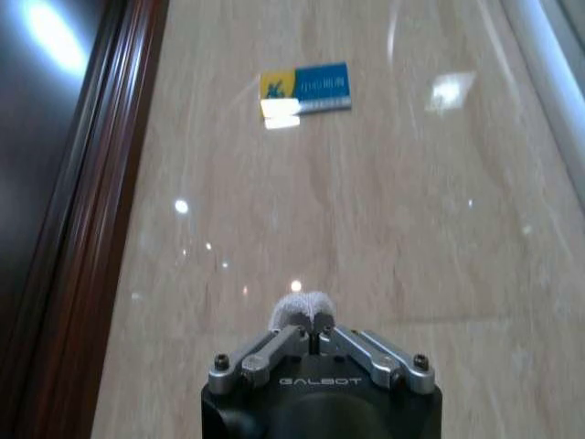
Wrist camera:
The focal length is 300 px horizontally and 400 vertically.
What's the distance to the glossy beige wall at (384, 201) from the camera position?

About 33.3 cm

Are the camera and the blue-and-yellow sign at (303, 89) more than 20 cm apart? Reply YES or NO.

YES

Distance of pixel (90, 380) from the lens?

About 28.6 cm

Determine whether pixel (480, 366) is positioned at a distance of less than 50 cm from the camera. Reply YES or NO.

YES

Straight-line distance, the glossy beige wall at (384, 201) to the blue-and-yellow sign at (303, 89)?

About 16.3 cm

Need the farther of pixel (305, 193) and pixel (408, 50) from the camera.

Pixel (408, 50)

